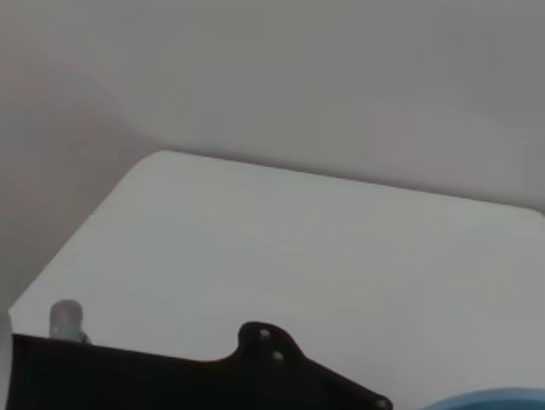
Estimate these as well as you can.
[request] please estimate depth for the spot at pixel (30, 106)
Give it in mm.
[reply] Depth: 772 mm.
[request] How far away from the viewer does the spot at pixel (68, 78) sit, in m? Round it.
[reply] About 0.70 m.
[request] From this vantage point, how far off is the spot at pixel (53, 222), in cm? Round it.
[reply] Somewhere near 91 cm.
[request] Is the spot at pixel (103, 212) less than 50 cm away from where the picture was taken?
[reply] Nope.
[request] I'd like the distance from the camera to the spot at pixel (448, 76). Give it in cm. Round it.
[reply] Close to 45 cm.
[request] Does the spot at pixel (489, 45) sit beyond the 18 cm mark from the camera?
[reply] Yep.
